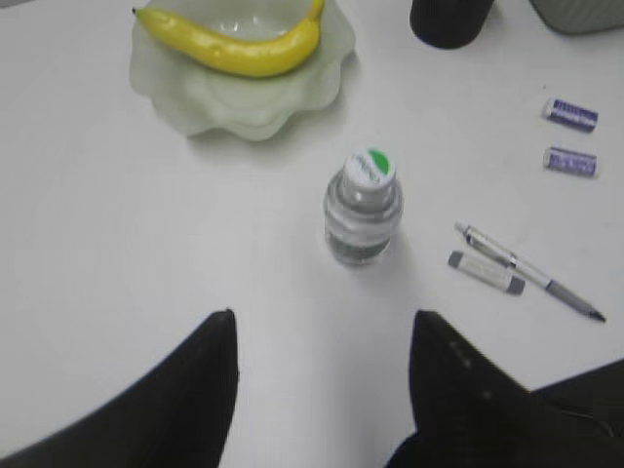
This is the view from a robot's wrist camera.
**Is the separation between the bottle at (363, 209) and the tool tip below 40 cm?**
Yes.

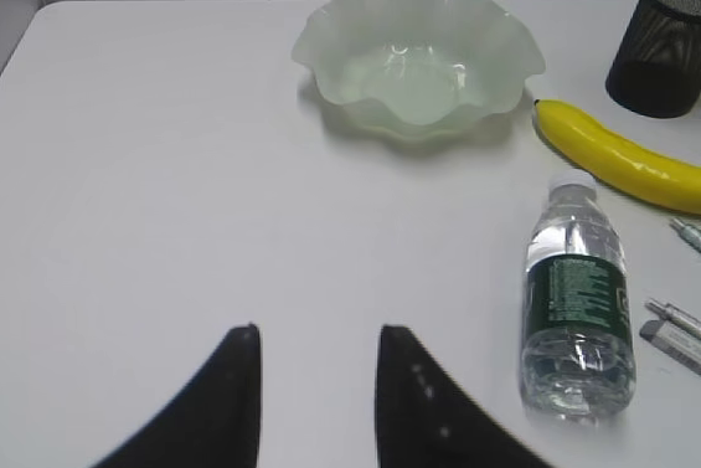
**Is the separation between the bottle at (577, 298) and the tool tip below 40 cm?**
Yes.

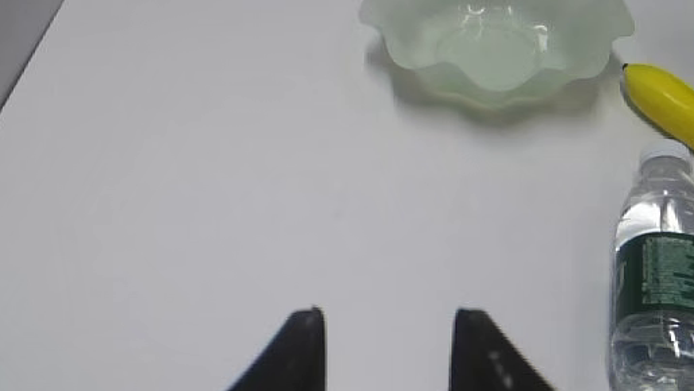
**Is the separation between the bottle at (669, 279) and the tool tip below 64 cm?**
Yes.

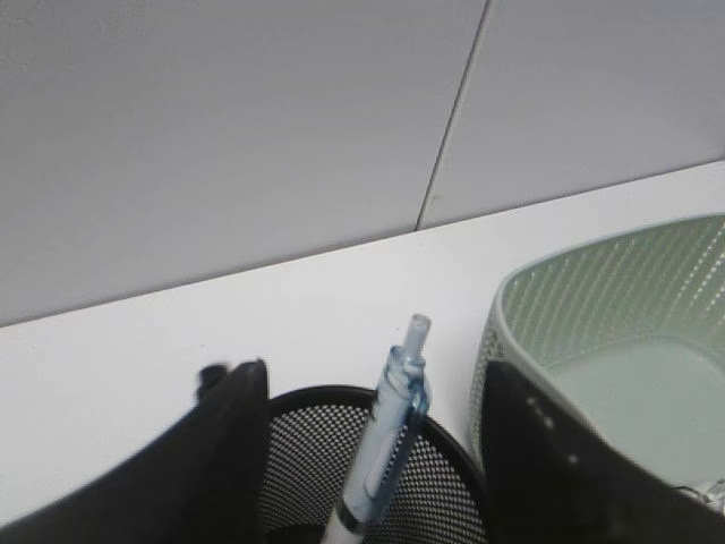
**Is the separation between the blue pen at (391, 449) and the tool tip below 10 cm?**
Yes.

